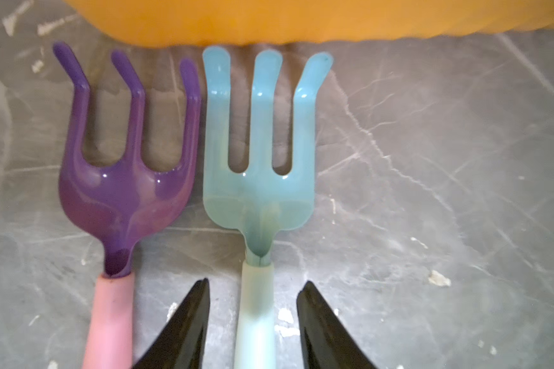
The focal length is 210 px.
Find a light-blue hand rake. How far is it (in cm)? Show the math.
Location: (262, 202)
Endpoints: (204, 206), (311, 212)
Size in pixels = sqrt((311 - 204)^2 + (212 - 206)^2) = 107 px
Actual size: about 6.2 cm
Depth = focal length * actual size / size in pixels = 210 * 6.2 / 107 = 12.2 cm
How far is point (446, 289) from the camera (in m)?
0.139
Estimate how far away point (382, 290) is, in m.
0.136
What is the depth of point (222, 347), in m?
0.127
